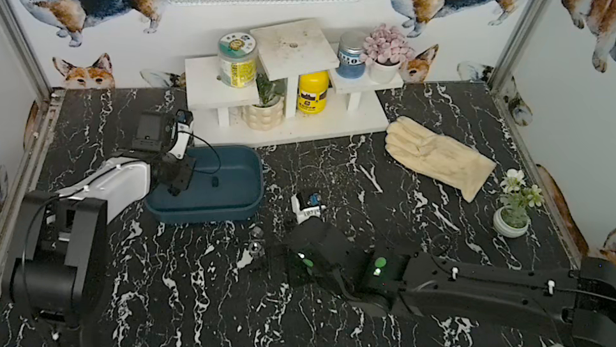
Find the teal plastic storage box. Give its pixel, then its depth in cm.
(226, 184), 105.4 cm
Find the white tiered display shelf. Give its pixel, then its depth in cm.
(299, 89), 109.9 cm
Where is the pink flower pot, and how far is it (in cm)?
(384, 52), 94.6 cm
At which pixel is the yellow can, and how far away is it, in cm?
(314, 87), 109.5 cm
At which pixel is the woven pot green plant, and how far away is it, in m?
(267, 114), 1.081 m
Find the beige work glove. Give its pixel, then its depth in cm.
(452, 163), 108.4 cm
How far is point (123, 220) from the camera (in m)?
0.998
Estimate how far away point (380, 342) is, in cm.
84.3
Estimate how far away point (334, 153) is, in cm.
110.9
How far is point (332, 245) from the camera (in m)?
0.622
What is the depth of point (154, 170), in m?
0.744
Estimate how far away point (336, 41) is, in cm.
100.6
